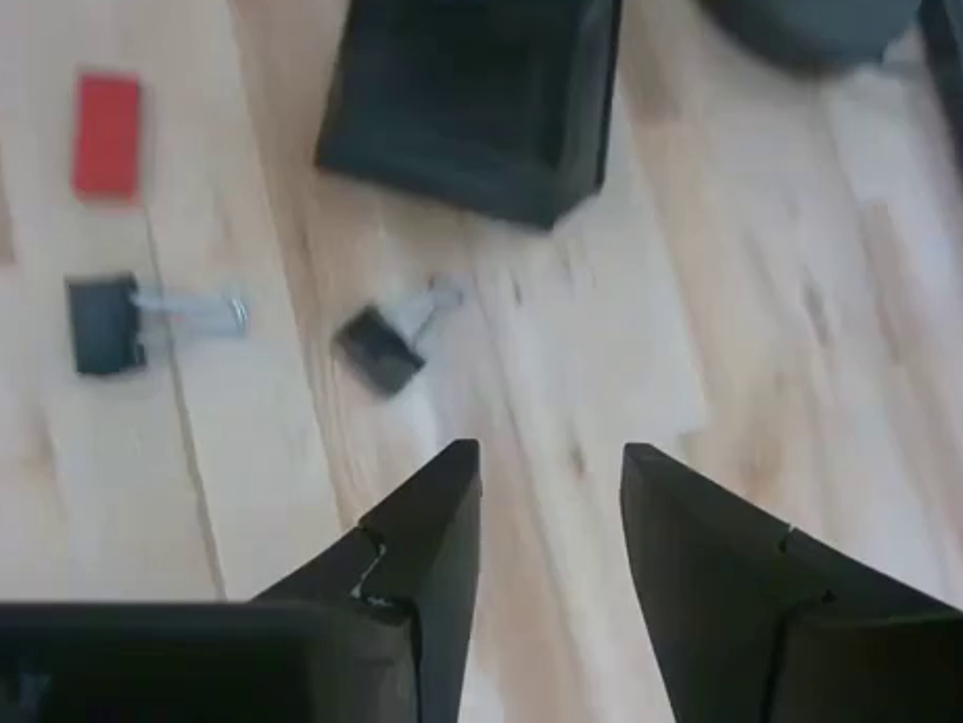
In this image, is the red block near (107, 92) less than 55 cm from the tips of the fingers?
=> Yes
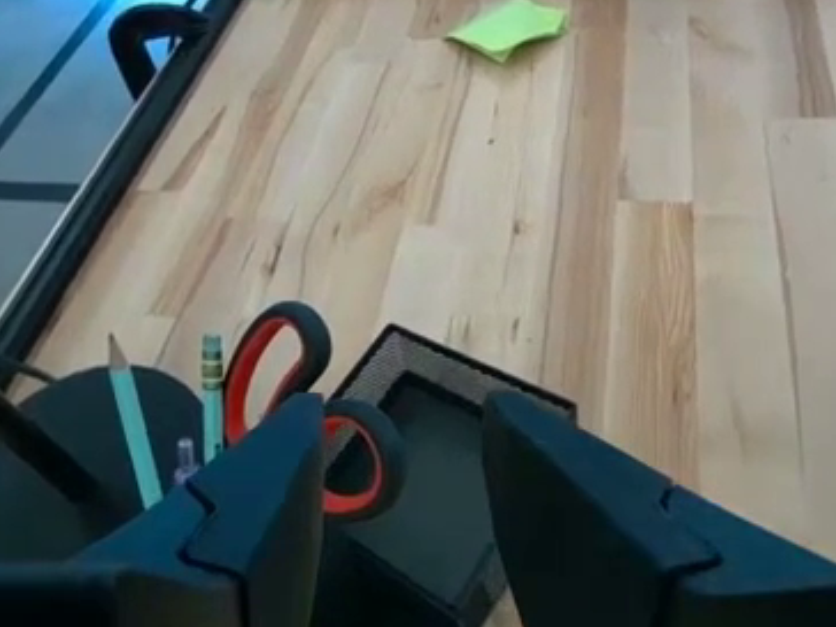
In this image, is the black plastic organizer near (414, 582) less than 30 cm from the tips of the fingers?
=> Yes
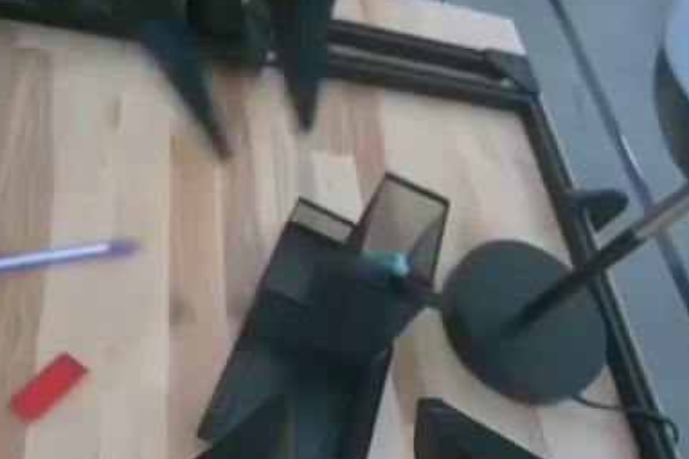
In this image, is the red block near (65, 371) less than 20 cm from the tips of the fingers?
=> No
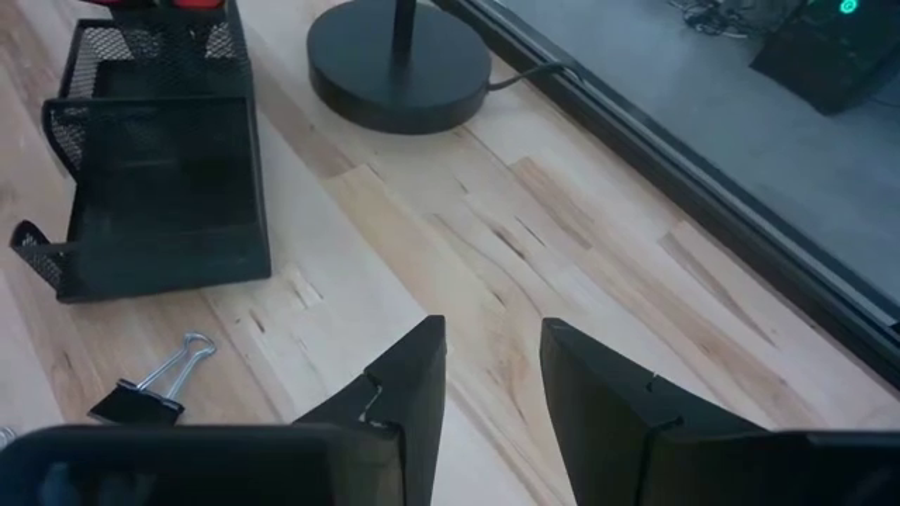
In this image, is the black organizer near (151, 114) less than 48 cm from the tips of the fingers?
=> Yes
